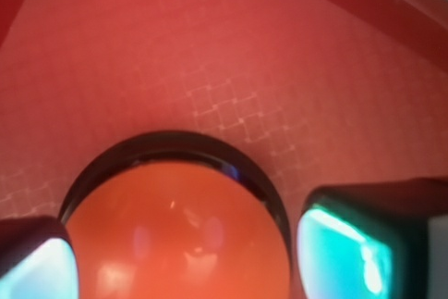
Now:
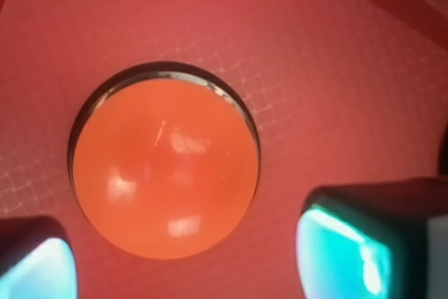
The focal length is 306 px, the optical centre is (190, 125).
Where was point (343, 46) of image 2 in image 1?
[400, 115]
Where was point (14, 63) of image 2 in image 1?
[3, 119]
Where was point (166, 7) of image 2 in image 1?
[185, 62]
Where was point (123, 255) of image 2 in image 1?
out of view
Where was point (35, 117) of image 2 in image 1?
[23, 183]
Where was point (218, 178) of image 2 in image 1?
[237, 298]
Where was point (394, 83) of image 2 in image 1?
out of view
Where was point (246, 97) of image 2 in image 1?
[277, 174]
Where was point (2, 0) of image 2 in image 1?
out of view
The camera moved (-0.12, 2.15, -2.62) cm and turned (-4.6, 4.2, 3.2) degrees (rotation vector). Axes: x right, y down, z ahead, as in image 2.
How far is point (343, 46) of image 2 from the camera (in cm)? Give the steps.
Match in image 1: (400, 115)
Lens distortion: too large to triangulate
Depth by eye ≈ 15.3 cm
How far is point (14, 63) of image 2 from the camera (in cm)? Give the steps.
Match in image 1: (3, 119)
Lens distortion: too large to triangulate
Depth by eye ≈ 13.9 cm
